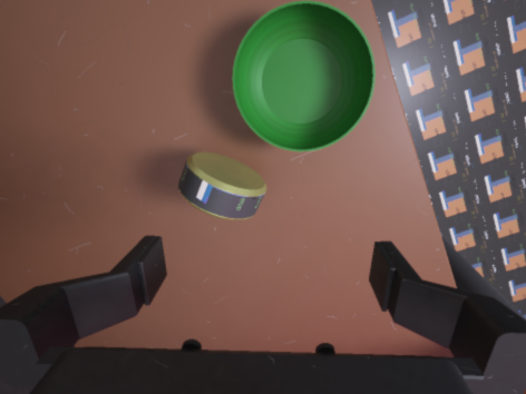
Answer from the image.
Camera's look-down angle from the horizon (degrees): 68
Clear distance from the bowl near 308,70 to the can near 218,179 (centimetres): 4.2
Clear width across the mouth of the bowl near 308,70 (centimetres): 12.3
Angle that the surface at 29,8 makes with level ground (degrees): 0
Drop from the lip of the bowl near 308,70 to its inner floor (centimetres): 4.0
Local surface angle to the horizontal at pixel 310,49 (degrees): 0
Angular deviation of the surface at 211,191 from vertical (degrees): 85
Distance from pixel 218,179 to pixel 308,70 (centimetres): 14.4
